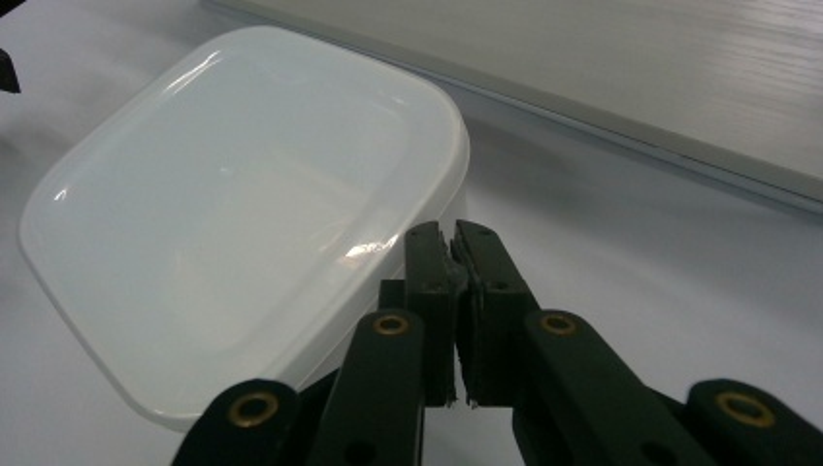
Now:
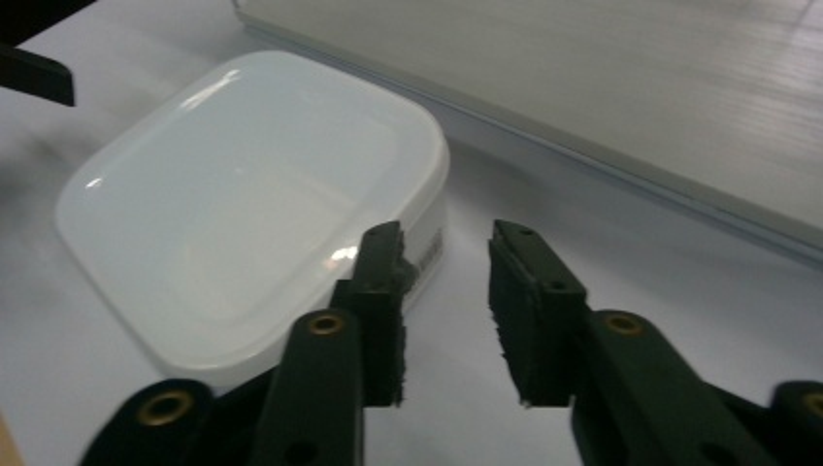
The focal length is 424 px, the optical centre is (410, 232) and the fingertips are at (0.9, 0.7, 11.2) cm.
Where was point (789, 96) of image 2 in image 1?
[758, 31]
